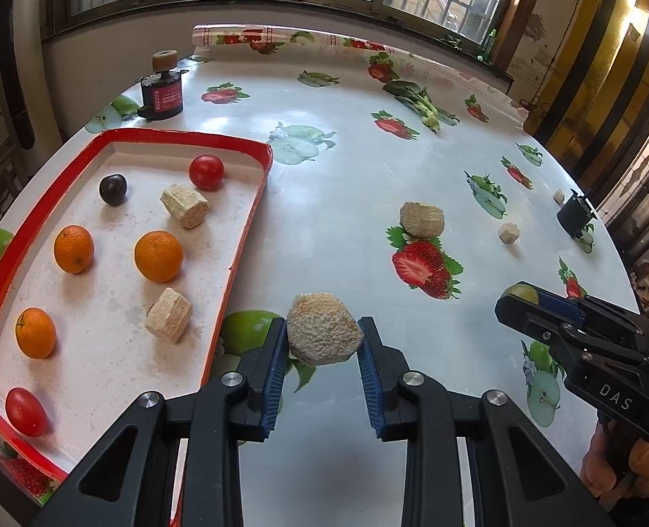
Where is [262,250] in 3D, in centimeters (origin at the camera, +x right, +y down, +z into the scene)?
(-4.8, -1.0, 21.3)

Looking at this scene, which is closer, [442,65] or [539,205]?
[539,205]

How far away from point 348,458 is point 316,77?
1.900 ft

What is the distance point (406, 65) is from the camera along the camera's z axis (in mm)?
514

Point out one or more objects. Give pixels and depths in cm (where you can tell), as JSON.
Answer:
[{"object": "red tray", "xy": [244, 225]}, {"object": "leafy vegetable", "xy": [420, 101], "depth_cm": 45.0}, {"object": "black pot", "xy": [574, 217]}, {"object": "green fruit", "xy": [523, 292], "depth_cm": 14.9}, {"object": "dark plum", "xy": [113, 189], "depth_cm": 18.8}, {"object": "dark jar", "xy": [162, 92], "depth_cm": 26.5}]

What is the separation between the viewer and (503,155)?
46.2 cm

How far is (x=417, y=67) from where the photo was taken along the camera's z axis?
51.5 centimetres

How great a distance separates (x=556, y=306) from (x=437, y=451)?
15.5 cm

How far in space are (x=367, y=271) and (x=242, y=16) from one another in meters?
1.38

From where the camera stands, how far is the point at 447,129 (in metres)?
0.45

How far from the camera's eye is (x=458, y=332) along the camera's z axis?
0.678 ft

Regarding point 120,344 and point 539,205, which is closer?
point 120,344

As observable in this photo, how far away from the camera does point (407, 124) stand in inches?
16.21

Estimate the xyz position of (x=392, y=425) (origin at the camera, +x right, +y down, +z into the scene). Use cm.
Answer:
(1.9, 4.6, 6.8)

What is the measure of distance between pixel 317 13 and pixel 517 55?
1.03m

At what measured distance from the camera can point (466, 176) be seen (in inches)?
14.07

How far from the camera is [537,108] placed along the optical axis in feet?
3.45

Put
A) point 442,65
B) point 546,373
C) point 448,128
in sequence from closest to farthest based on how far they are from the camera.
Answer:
point 546,373, point 448,128, point 442,65
